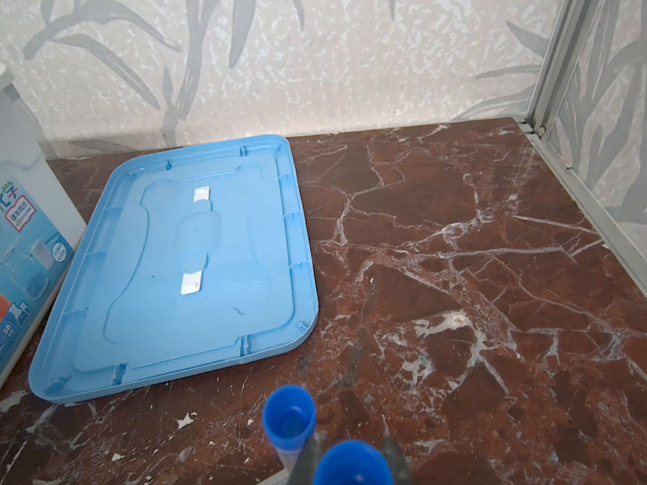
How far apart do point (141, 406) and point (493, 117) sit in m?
0.60

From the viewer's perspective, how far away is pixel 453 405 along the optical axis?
0.810ft

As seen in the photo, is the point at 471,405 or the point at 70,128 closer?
the point at 471,405

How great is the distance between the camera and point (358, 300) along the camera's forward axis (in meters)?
0.32

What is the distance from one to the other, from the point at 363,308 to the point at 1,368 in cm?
31.2

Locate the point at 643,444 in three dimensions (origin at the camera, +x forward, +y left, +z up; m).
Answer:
(0.213, -0.222, -0.131)

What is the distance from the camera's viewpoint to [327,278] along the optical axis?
344mm

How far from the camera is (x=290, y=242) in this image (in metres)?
0.38

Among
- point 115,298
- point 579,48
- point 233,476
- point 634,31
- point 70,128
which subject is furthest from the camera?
point 70,128

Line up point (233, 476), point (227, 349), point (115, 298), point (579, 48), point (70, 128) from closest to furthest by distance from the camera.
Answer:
point (233, 476)
point (227, 349)
point (115, 298)
point (579, 48)
point (70, 128)

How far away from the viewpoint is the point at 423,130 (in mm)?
511

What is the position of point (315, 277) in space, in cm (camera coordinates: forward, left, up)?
(34.6, 0.8, -3.5)

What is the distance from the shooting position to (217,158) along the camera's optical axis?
19.86 inches

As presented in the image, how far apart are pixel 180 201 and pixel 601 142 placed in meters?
0.56

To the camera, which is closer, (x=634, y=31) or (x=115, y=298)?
(x=115, y=298)

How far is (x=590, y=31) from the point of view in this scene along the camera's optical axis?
0.44 metres

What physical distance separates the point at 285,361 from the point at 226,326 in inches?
2.53

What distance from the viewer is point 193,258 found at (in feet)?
1.23

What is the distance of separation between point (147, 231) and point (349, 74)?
0.35 metres

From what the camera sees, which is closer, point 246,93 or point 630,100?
point 630,100

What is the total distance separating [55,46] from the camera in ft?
1.66

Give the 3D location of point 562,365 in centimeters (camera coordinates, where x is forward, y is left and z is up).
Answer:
(25.6, -19.3, -9.3)

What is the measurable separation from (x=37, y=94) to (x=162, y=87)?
186 millimetres
